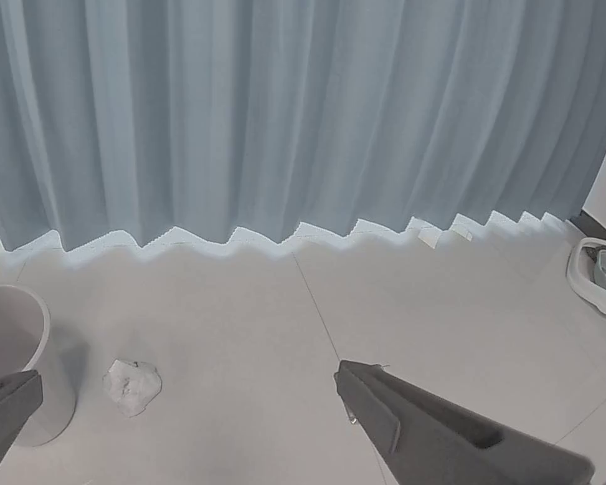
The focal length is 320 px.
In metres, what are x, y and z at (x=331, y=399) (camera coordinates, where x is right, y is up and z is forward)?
(0.070, -0.309, 0.632)

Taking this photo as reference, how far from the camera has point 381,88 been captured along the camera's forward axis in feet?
2.466

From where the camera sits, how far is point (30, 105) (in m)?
0.468

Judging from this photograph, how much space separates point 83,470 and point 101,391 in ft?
0.529

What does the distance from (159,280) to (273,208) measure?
0.363 m

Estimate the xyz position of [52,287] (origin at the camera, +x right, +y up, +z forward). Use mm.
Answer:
(-632, -129, 655)

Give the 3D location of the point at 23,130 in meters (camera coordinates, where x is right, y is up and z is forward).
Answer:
(-0.674, 0.280, 0.561)

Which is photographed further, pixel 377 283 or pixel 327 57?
pixel 377 283

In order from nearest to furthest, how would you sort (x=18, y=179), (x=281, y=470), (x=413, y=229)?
(x=281, y=470) < (x=18, y=179) < (x=413, y=229)

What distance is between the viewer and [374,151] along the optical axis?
860mm

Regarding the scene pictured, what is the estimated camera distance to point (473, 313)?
2.900ft

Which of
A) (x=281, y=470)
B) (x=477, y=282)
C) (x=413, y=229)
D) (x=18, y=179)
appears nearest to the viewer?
(x=281, y=470)

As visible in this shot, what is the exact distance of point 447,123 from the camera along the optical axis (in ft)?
2.821

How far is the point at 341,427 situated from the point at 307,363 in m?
0.150

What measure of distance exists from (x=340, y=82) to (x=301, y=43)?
148 millimetres

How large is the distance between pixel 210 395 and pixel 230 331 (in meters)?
0.159

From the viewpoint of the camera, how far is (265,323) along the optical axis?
743 millimetres

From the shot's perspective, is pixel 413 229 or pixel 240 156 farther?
pixel 413 229

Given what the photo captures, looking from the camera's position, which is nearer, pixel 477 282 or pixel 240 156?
pixel 240 156

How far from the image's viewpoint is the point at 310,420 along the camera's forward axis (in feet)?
1.930

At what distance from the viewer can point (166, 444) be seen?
1.584 ft

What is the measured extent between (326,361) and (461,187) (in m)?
0.687

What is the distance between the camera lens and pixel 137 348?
60.9cm
